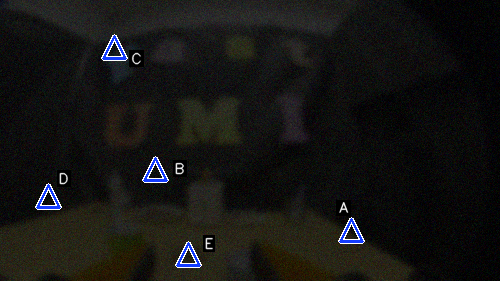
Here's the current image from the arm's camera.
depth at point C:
0.987 m
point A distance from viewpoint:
0.948 m
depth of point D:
0.571 m
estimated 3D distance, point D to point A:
1.841 m
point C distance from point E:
1.522 m
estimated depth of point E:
0.370 m
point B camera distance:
0.900 m
